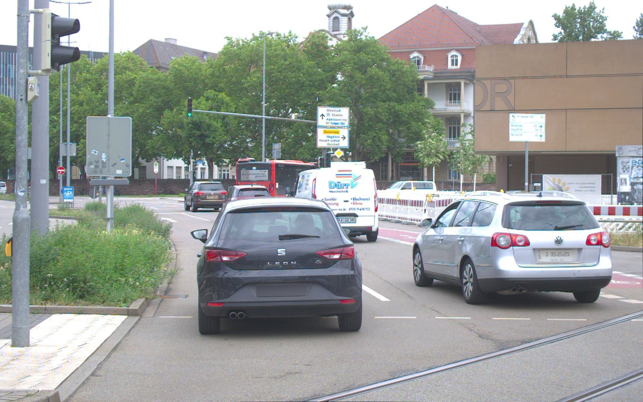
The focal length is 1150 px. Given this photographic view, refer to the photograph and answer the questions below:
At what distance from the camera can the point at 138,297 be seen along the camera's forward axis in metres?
14.9

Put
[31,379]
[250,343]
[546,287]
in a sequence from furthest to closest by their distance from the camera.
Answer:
[546,287], [250,343], [31,379]

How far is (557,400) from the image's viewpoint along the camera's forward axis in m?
8.54

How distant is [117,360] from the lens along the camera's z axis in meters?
10.6

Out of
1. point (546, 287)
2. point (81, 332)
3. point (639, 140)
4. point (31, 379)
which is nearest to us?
point (31, 379)

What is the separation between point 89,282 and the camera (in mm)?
14833

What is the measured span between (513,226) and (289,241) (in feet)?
13.8

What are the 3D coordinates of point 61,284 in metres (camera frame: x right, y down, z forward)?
(-3.40, 1.15, 15.11)

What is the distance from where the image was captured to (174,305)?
16.2 meters

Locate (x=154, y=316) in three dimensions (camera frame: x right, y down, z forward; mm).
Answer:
(-2111, 1523, 14694)

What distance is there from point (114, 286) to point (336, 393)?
744 centimetres

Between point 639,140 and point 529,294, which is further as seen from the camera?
point 639,140

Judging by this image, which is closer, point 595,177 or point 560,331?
point 560,331

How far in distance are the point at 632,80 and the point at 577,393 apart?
41.1m

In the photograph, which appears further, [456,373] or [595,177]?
[595,177]

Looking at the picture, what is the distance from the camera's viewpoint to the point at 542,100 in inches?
1948

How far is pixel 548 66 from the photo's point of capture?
1944 inches

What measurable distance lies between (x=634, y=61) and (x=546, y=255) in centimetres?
3596

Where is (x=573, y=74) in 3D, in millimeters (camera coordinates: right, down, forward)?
(10820, -5206, 48949)

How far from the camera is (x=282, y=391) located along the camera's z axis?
8.88 metres

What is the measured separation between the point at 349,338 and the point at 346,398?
3702 millimetres

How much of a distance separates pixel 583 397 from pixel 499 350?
248 centimetres

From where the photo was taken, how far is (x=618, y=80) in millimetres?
48176
